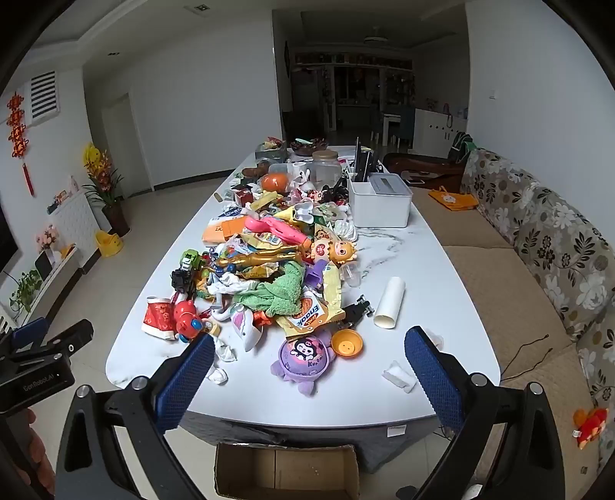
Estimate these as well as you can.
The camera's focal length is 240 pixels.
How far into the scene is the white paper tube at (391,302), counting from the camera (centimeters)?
40.1 centimetres.
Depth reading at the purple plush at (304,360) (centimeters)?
30.9 centimetres.
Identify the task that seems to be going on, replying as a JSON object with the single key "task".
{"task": "tidying a pile of mixed toys, wrappers and other items on a table"}
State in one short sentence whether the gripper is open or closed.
The gripper is open.
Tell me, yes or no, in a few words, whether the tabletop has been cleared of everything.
No, it's still cluttered.
